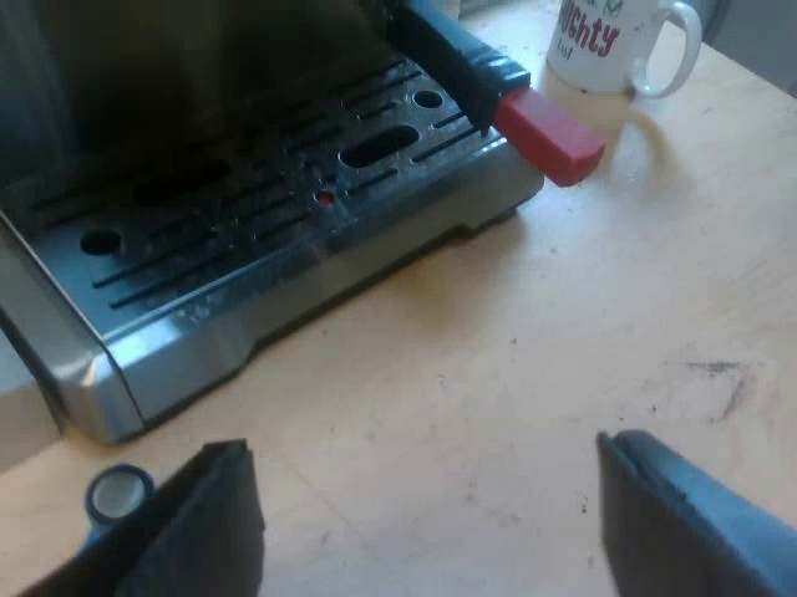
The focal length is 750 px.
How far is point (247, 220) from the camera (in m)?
0.393
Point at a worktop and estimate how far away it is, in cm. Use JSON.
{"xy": [523, 373], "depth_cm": 42.5}
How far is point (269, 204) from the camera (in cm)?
40.3
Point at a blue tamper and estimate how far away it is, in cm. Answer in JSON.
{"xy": [118, 495], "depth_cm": 27.7}
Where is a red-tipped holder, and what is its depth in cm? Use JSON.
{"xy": [548, 134], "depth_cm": 31.4}
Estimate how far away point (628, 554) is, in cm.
10.9
